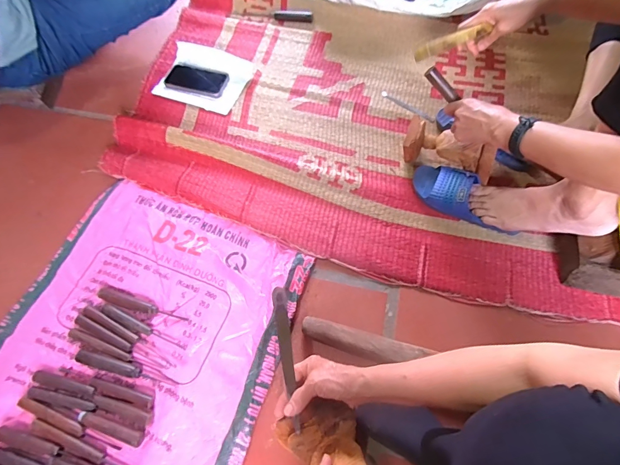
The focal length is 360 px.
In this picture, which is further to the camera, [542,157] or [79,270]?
[79,270]

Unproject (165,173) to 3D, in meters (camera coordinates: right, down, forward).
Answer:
(-0.302, -0.123, 0.750)

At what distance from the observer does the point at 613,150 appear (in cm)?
42.0

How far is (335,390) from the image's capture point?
470 mm

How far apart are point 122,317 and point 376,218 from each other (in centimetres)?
50.1

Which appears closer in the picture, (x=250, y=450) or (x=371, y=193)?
(x=250, y=450)

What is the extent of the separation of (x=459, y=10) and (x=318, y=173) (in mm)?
555

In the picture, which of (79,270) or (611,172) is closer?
(611,172)

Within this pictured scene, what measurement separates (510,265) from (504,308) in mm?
85

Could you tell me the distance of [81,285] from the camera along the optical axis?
26.19 inches

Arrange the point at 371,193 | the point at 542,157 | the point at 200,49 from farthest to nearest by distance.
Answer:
the point at 200,49 > the point at 371,193 > the point at 542,157

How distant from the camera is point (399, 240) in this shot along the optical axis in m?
0.687

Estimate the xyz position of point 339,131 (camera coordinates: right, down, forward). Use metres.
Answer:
(0.066, -0.227, 0.810)

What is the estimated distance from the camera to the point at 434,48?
612 millimetres

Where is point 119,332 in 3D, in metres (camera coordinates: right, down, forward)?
(-0.328, 0.172, 0.621)

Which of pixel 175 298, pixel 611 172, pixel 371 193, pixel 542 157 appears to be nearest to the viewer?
pixel 611 172

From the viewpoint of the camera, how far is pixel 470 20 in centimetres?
64.6

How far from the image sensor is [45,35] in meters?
0.734

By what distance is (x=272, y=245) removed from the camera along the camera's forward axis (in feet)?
2.259

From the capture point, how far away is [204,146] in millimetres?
764

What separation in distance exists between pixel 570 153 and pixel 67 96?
103.6 centimetres

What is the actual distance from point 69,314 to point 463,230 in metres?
0.744

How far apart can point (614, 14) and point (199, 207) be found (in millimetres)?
806
